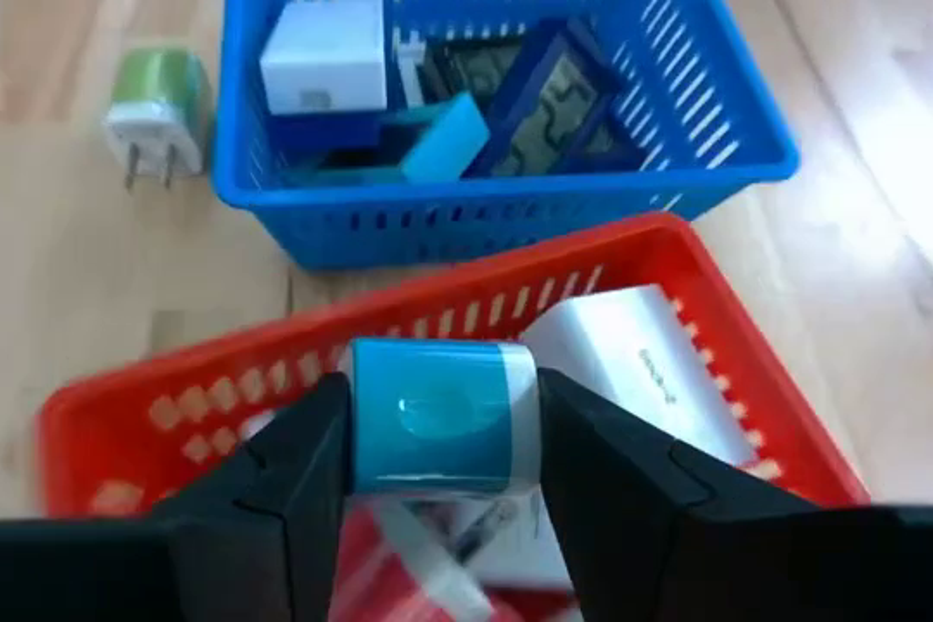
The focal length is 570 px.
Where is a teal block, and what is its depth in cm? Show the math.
Position in the image: (439, 415)
Edges: (445, 341), (445, 495)
Span in the image = 495 - 341 = 154 px
True span ≈ 2.8 cm
Distance from the camera = focal length × true span / span in the image = 570 × 2.8 / 154 = 10.4 cm
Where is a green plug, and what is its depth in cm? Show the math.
Position in the image: (156, 107)
Edges: (156, 45), (156, 173)
Span in the image = 173 - 45 = 128 px
True span ≈ 4.4 cm
Distance from the camera = focal length × true span / span in the image = 570 × 4.4 / 128 = 19.6 cm
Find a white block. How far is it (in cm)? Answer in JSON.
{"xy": [323, 57], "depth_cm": 15.7}
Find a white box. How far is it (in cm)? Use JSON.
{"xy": [634, 370], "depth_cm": 13.0}
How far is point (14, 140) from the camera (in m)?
0.214
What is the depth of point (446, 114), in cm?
16.2
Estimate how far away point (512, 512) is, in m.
0.123
